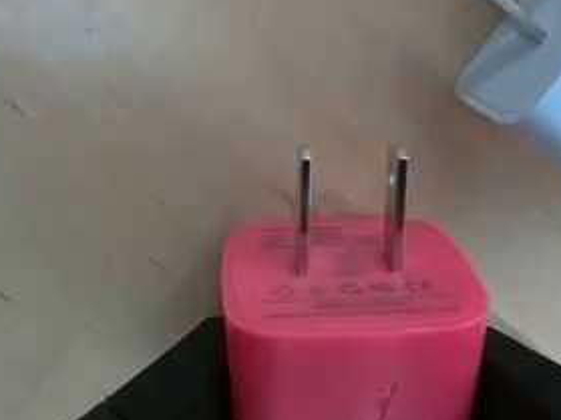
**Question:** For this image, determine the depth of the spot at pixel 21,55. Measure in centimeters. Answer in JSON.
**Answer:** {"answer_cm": 9}

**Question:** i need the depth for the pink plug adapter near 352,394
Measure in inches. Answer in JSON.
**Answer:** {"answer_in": 3}

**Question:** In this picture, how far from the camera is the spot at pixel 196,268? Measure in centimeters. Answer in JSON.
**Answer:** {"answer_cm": 11}

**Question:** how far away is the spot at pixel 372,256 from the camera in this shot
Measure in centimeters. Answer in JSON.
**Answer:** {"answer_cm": 9}

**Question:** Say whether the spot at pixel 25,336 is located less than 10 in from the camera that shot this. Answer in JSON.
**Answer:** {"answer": true}

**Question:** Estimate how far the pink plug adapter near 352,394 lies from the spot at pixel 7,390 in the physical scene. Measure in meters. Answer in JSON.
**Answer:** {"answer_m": 0.07}

